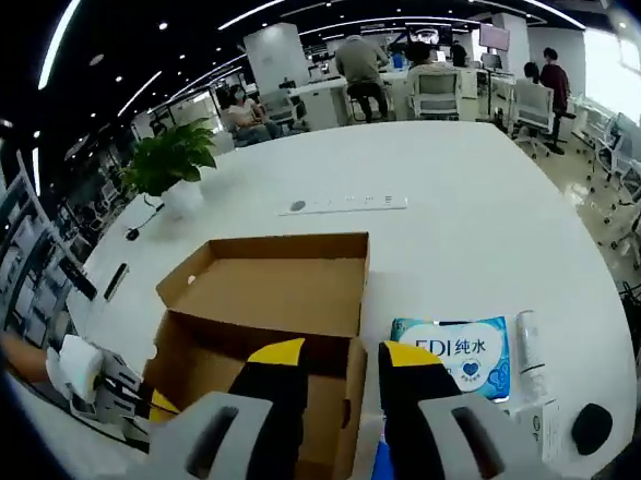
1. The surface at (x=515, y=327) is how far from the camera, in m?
0.207 m
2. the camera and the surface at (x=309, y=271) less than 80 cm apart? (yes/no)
yes
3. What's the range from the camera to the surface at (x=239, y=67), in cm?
426.1 cm
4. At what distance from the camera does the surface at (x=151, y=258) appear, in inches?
22.8 in
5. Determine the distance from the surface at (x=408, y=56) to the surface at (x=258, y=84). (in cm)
418.5 cm
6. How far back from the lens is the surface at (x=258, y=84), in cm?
434.1 cm
